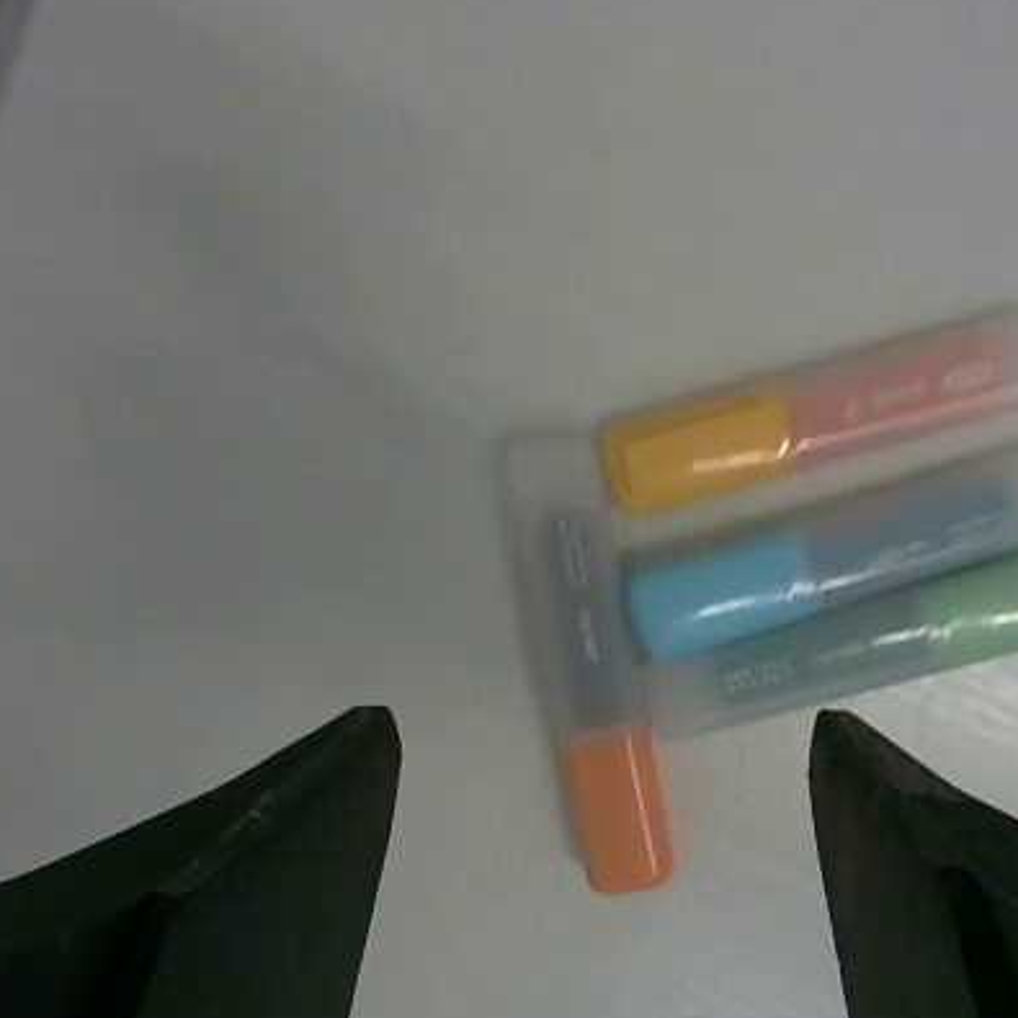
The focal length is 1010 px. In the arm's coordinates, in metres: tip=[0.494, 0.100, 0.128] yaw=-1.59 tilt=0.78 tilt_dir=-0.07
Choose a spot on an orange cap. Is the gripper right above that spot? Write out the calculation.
Orange cap: pixel (612, 771)
Spot straight below the gripper: (596, 639)
Offset right in the picture ~ 0.003 m
Offset up in the picture ~ -0.034 m
Picture right, in the arm's axes = (cos(yaw), sin(yaw)) = (cos(-1.59), sin(-1.59)) = (-0.019, -1.000)
Picture up, in the arm's axes = (-sin(yaw), cos(yaw)) = (1.000, -0.019)
Move = offset right * picture right + offset up * picture up = 0.003 * (-0.019, -1.000) + (-0.034) * (1.000, -0.019) = (-0.034, -0.002) m
Target = tip + move = (0.494, 0.100) + (-0.034, -0.002) = (0.460, 0.098) m
Length of the move = sqrt((-0.034)**2 + (-0.002)**2) = 0.034 m
Lined up (within 0.02 m)? 0.034 >= 0.02, so no
